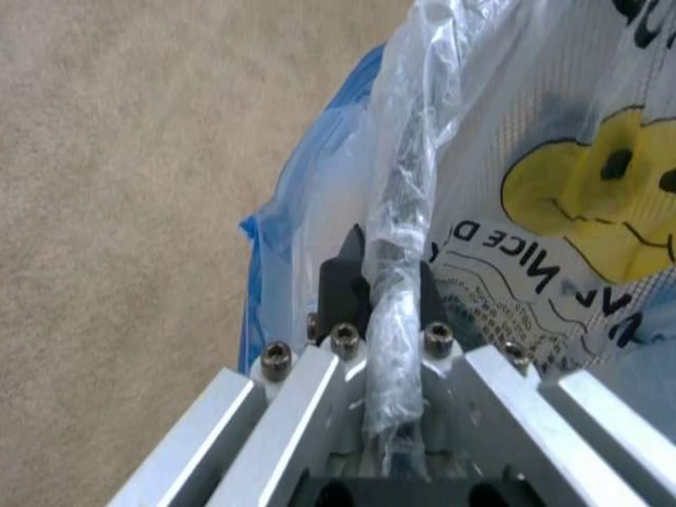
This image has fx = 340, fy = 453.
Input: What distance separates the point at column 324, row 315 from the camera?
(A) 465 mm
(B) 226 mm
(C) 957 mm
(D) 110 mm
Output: D
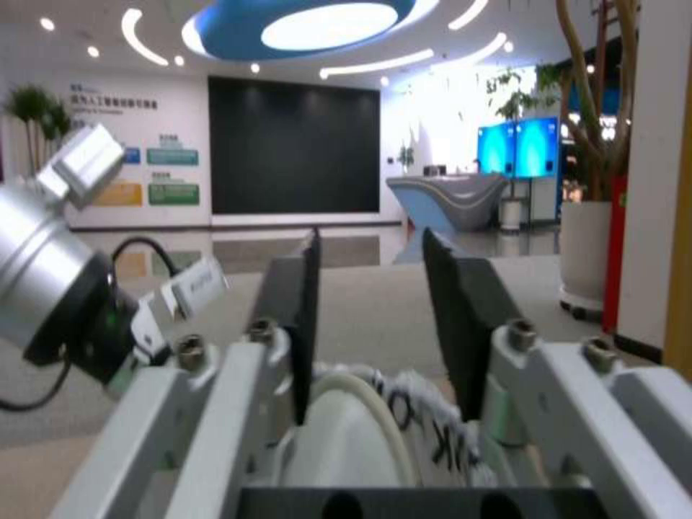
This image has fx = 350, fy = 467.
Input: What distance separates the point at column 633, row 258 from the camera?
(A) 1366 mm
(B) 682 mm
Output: A
